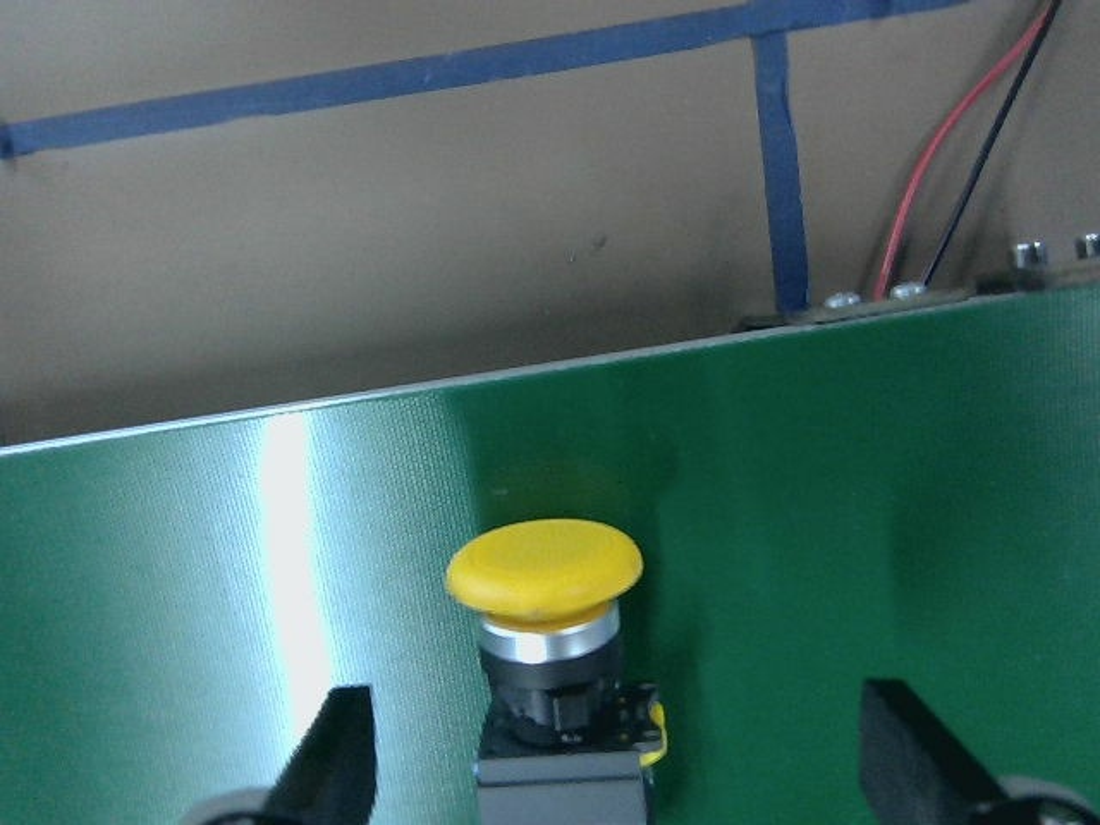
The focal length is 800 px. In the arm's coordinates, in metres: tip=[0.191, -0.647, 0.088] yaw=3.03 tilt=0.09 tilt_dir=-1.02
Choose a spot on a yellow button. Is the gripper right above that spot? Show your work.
Yellow button: pixel (545, 593)
Where the gripper would land: (612, 695)
Offset right in the picture: about -0.013 m
Offset up in the picture: about 0.023 m
Picture right, in the arm's axes = (cos(yaw), sin(yaw)) = (cos(3.03), sin(3.03)) = (-0.994, 0.111)
Picture up, in the arm's axes = (-sin(yaw), cos(yaw)) = (-0.111, -0.994)
Move = offset right * picture right + offset up * picture up = -0.013 * (-0.994, 0.111) + 0.023 * (-0.111, -0.994) = (0.010, -0.024) m
Target = tip + move = (0.191, -0.647) + (0.010, -0.024) = (0.201, -0.671) m
Length of the move = sqrt(0.010^2 + (-0.024)^2) = 0.026 m
Lined up (within 0.02 m)? 0.026 >= 0.02, so no
